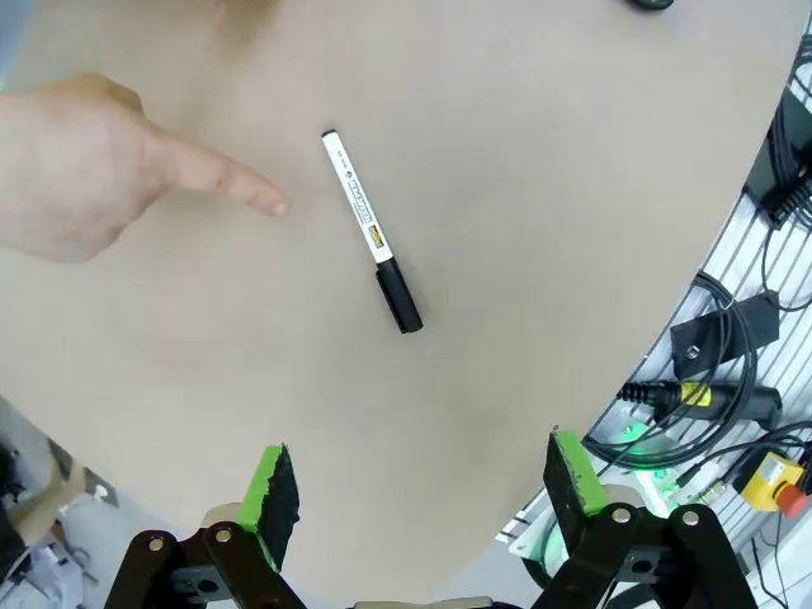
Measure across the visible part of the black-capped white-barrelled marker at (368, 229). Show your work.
True size ≈ 13.7 cm
Opposite edges: (326, 132), (413, 331)
Size in pixels = √((413 - 326)² + (331 - 132)²) = 217 px
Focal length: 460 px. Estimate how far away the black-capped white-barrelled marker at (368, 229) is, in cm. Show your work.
Distance from the camera = focal length × true size / size in pixels = 460 × 13.7 / 217 = 29.0 cm
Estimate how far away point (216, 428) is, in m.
0.35
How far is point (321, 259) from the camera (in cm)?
29.6
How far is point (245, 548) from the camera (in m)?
0.09
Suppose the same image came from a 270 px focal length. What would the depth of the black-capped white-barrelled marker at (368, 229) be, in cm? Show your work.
Distance from the camera = focal length × true size / size in pixels = 270 × 13.7 / 217 = 17.0 cm
